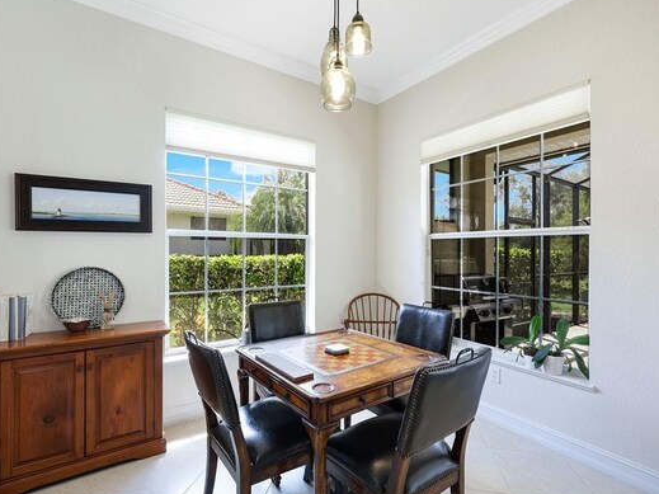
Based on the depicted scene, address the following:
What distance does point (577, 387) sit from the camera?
234 cm

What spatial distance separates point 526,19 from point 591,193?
53.6 inches

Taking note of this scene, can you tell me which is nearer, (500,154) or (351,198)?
(500,154)

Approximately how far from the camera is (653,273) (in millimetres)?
2026

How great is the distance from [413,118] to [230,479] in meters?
3.34

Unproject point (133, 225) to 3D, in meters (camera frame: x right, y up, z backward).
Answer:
(-1.43, 0.16, -2.57)

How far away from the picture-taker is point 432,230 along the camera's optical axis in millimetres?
3460

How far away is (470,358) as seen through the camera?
1351 millimetres

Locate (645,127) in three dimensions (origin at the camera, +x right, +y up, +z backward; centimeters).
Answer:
(182, 69, -206)

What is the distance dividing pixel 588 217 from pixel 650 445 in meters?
1.38

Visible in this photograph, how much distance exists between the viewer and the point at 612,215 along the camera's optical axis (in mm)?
2201

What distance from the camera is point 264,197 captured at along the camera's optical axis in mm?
3320

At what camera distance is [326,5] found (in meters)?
2.54

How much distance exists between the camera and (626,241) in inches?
84.0

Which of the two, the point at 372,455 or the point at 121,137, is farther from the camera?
the point at 121,137

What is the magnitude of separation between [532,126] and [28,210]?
136 inches

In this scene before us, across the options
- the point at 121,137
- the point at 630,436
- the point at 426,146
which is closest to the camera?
the point at 630,436

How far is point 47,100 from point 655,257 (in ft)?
12.6

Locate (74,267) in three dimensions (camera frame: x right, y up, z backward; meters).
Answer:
(-1.73, -0.14, -2.38)

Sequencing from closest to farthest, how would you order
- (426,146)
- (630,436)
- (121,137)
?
(630,436) < (121,137) < (426,146)

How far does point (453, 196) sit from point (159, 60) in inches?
106

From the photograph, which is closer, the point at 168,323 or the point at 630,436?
the point at 630,436

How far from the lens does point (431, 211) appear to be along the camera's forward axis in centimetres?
348
